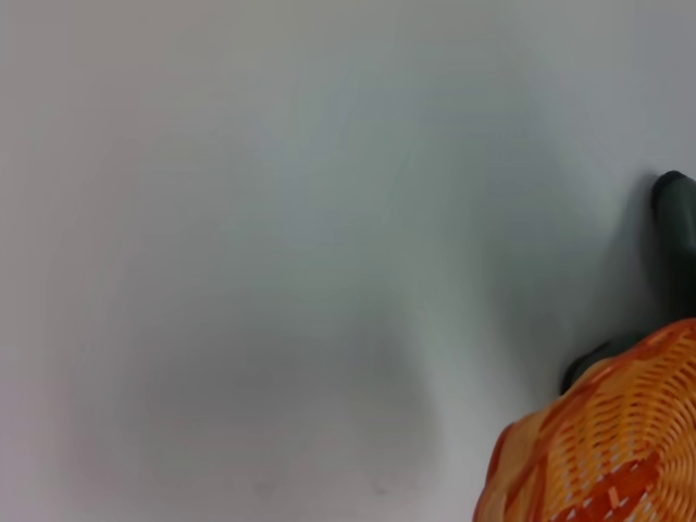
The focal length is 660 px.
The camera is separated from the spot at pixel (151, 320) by 31.2 centimetres.
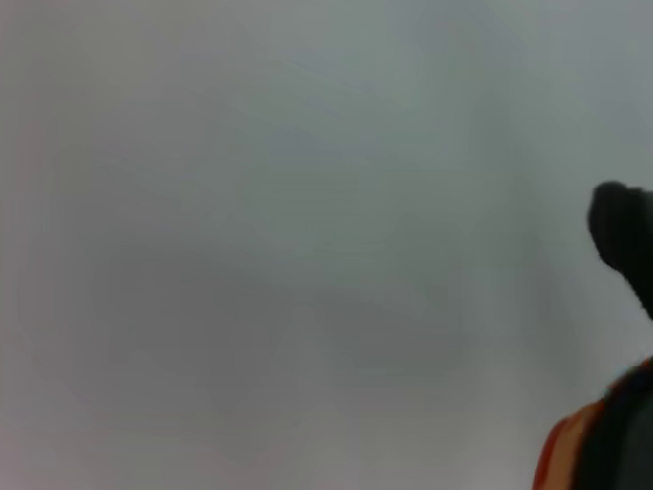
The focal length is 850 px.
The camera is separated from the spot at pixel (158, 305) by 30.1 centimetres.
